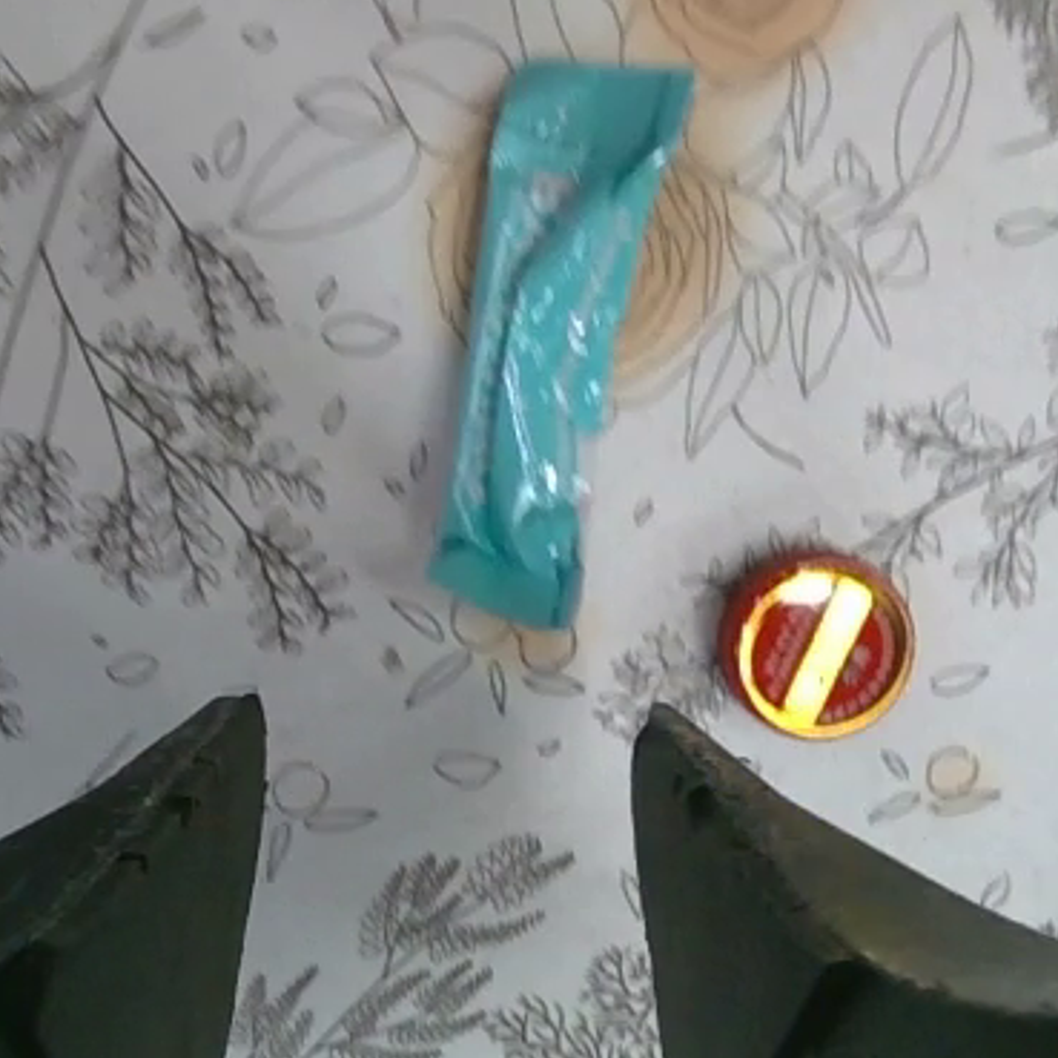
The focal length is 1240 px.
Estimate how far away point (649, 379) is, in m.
0.166
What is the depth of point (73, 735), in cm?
17.6
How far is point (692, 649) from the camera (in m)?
0.174
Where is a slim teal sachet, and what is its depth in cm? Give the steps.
Location: (592, 118)
Edge pixels: (482, 607), (602, 67)
Size in pixels = √((602 - 482)² + (607 - 67)²) = 553 px
True size ≈ 7.1 cm
Depth = focal length × true size / size in pixels = 1240 × 7.1 / 553 = 15.9 cm
